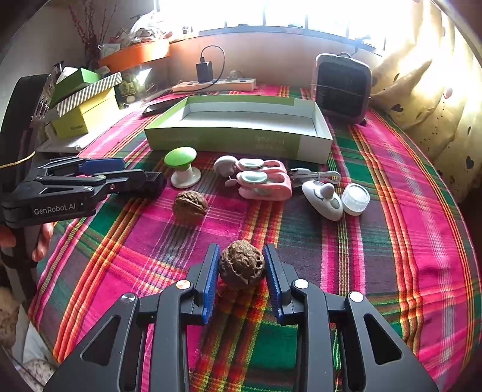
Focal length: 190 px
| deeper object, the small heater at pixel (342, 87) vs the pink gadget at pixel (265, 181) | the small heater |
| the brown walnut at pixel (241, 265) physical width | 2.8 cm |
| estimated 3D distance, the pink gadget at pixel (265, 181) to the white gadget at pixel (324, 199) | 5.2 cm |
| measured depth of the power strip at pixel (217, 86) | 45.6 cm |
